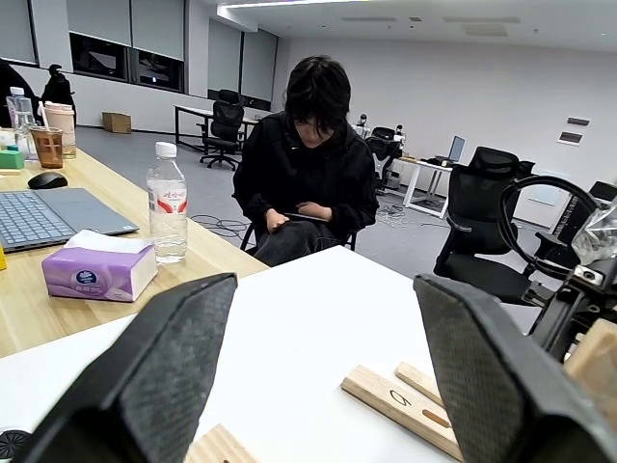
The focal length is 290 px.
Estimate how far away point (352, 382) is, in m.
0.358
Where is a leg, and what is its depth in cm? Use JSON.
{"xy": [301, 238], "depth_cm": 90.4}
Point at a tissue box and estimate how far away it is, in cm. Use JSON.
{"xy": [101, 267], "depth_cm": 42.9}
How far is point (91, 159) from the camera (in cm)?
109.5
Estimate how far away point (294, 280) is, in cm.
58.0
